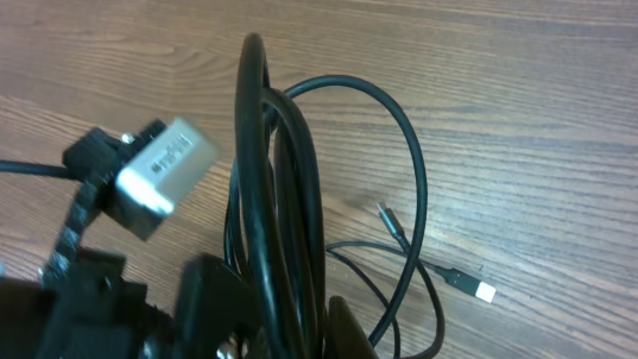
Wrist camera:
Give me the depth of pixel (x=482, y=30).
Approx. 37 centimetres.
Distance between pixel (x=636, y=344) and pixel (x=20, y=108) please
Approx. 75 centimetres.
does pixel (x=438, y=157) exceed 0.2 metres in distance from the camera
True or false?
True.
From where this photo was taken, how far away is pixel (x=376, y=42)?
Approx. 40 centimetres.
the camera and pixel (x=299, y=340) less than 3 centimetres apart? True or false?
False.
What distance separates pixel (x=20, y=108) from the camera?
Approx. 55 centimetres.
